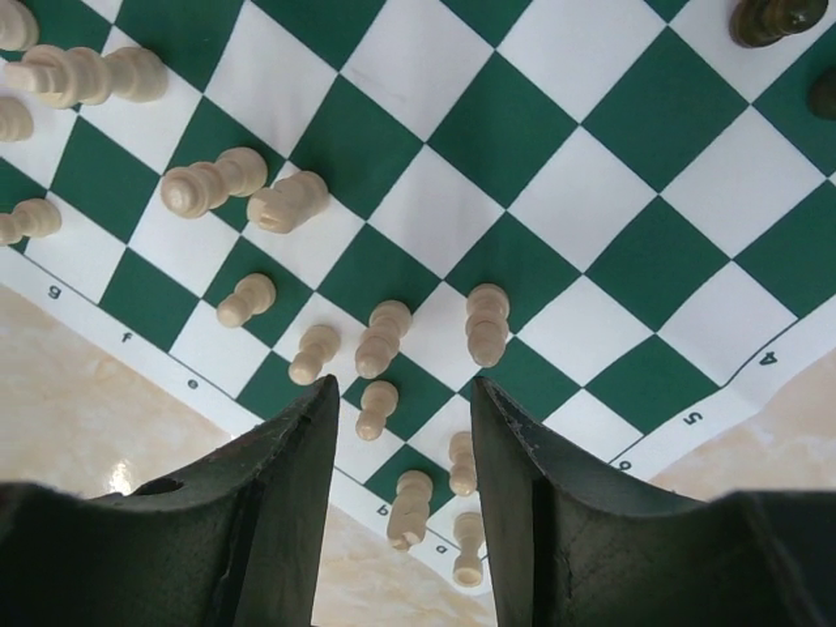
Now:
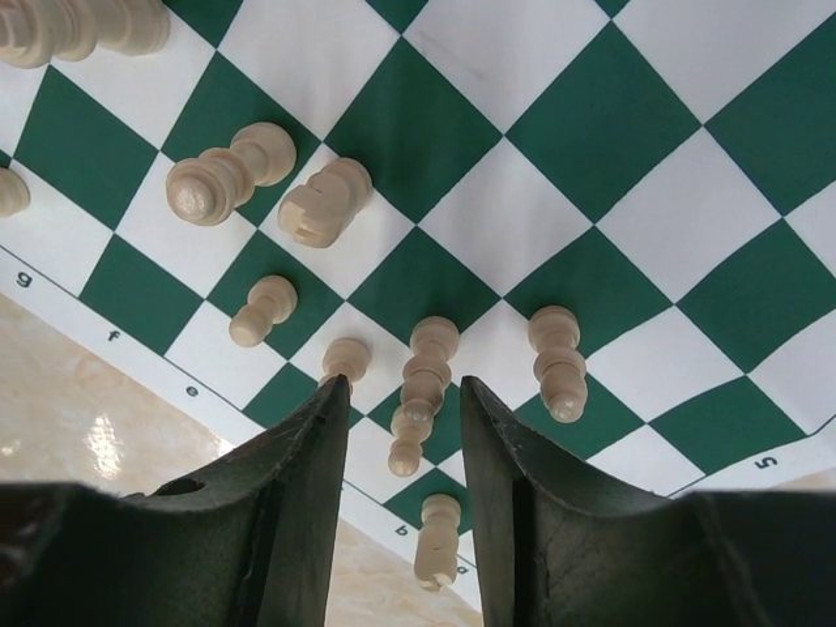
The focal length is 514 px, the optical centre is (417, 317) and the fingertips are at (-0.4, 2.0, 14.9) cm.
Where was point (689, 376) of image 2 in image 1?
[609, 339]
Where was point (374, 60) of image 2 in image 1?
[320, 94]
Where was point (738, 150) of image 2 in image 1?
[612, 142]
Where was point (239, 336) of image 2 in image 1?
[225, 318]
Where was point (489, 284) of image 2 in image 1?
[430, 268]
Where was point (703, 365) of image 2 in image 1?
[618, 327]
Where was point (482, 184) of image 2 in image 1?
[414, 185]
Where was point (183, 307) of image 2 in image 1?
[183, 307]
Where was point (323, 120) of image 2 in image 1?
[286, 143]
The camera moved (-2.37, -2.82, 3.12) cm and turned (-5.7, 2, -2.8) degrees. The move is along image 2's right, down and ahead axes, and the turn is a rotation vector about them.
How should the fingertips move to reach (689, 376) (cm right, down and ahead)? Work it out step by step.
Match in image 1: (609, 339)
Lens distortion: small
Without the rotation = (609, 339) rotated by (5.7, -2, 2.8) degrees = (589, 297)
Shift in x = 589 − 689 = -100 px
Pixels from centre = 589 − 417 = 172 px
Depth = (focal length × move right − pixels from centre × move ahead) / shift = (514 × (-2.37) − 172 × 3.12) / (-100) = (-1218.18 − 536.64) / (-100) = -1754.82 / (-100) = 17.5 cm
Right of the camera = (x − centre x) × depth / focal length = (689 − 417) × 17.5 / 514 = 9.3 cm
Down from the camera = (y − centre y) × depth / focal length = (376 − 317) × 17.5 / 514 = 2.0 cm
From the fingertips = (right, down, depth) − fingertips = (9.3, 2.0, 17.5) − (-0.4, 2.0, 14.9) = (9.7, 0.0, 2.6) cm
Is that point where the fingertips would close? no
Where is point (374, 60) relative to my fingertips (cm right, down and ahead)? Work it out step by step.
Match in image 1: (320, 94)
Lens distortion: small
Without the rotation = (320, 94) rotated by (5.7, -2, 2.8) degrees = (309, 23)
Shift in x = 309 − 374 = -65 px
Pixels from centre = 309 − 417 = -108 px
Depth = (focal length × move right − pixels from centre × move ahead) / shift = (514 × (-2.37) − (-108) × 3.12) / (-65) = (-1218.18 − (-336.96)) / (-65) = -881.22 / (-65) = 13.6 cm
Right of the camera = (x − centre x) × depth / focal length = (374 − 417) × 13.6 / 514 = -1.1 cm
Down from the camera = (y − centre y) × depth / focal length = (60 − 317) × 13.6 / 514 = -6.8 cm
From the fingertips = (right, down, depth) − fingertips = (-1.1, -6.8, 13.6) − (-0.4, 2.0, 14.9) = (-0.7, -8.8, -1.3) cm
Is that point where the fingertips would close? no
